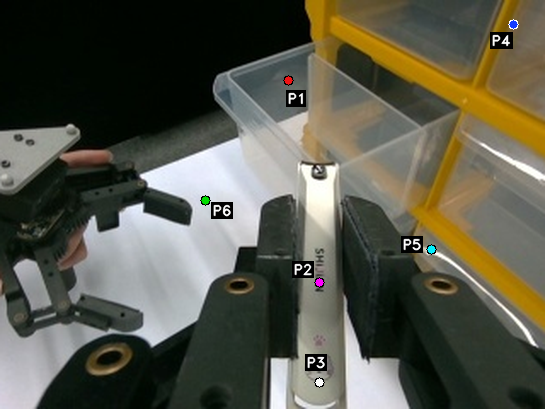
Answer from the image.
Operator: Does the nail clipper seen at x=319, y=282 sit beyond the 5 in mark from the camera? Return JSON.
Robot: {"value": false}
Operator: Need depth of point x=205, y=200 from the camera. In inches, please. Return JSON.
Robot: {"value_in": 17.4}
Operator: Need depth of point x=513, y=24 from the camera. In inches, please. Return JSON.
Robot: {"value_in": 6.4}
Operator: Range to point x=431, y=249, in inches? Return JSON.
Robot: {"value_in": 10.2}
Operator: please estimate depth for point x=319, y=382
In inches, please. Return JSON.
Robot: {"value_in": 3.0}
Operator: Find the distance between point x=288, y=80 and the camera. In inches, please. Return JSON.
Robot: {"value_in": 11.0}
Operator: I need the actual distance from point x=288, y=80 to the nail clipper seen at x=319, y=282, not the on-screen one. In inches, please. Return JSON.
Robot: {"value_in": 8.9}
